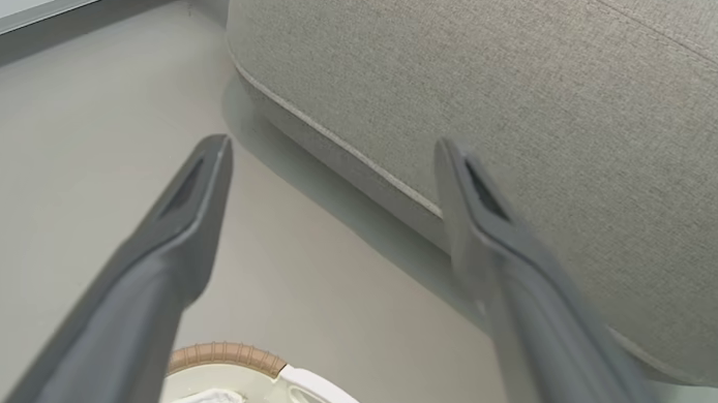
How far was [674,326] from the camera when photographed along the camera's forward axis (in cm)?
39.9

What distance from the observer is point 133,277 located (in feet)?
0.233

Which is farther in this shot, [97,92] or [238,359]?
[97,92]

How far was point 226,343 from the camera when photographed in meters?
0.307

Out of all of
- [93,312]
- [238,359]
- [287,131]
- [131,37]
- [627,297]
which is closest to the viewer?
[93,312]

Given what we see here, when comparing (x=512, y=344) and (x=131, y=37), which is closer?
(x=512, y=344)

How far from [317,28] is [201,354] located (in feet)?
0.877

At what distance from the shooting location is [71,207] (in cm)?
49.6

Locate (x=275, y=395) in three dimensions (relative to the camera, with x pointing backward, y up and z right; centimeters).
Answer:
(-32.0, -11.6, -5.0)

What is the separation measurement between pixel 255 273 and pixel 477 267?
0.448 metres

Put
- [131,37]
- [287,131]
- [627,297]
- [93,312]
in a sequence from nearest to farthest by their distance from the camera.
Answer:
1. [93,312]
2. [627,297]
3. [287,131]
4. [131,37]

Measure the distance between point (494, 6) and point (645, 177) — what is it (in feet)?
0.496

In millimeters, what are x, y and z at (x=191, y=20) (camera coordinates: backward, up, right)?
(-712, 274, -250)

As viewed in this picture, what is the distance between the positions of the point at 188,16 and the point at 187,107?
19.8cm

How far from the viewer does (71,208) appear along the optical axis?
1.622 ft

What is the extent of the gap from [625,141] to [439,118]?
5.04 inches

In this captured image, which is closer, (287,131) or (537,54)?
(537,54)

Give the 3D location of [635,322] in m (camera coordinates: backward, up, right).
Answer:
(-0.415, -0.091, 0.212)

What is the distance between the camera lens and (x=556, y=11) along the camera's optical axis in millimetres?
328

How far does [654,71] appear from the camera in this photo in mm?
320

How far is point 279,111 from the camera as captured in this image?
51.3 cm

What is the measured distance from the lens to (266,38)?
1.490 ft

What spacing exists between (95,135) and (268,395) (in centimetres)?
38.9
